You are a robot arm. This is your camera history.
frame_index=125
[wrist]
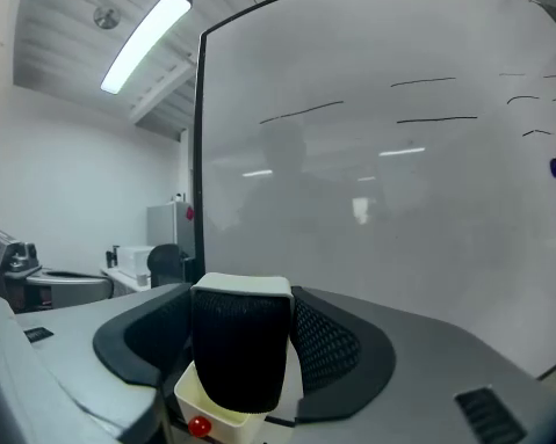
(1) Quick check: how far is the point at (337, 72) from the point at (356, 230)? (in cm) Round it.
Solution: 24 centimeters
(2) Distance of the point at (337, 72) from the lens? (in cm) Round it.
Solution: 22 centimeters
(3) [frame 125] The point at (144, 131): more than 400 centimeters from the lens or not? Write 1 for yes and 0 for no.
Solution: 0
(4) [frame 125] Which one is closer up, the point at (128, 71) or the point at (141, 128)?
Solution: the point at (128, 71)
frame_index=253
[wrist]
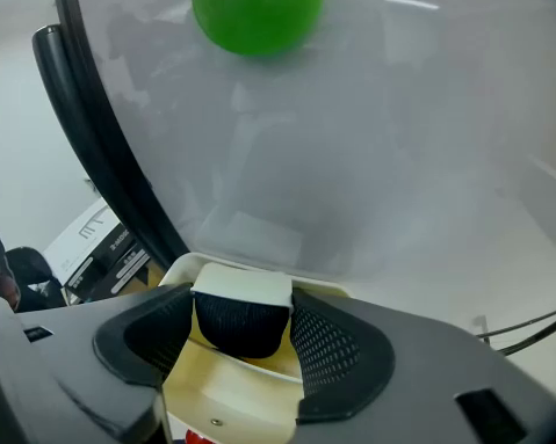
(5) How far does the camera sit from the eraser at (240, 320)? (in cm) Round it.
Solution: 9 centimeters
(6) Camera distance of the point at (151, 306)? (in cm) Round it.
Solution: 7 centimeters
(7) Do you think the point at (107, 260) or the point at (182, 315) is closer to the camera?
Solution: the point at (182, 315)
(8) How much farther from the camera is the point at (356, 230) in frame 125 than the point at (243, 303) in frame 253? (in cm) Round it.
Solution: 13 centimeters
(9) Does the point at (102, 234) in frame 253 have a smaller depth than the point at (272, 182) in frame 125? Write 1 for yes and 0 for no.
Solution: 0
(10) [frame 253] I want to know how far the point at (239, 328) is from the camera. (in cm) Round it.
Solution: 9 centimeters
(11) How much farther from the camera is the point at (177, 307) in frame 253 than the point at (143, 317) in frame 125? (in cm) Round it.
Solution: 2 centimeters
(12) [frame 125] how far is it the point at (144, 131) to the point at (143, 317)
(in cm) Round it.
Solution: 313 centimeters
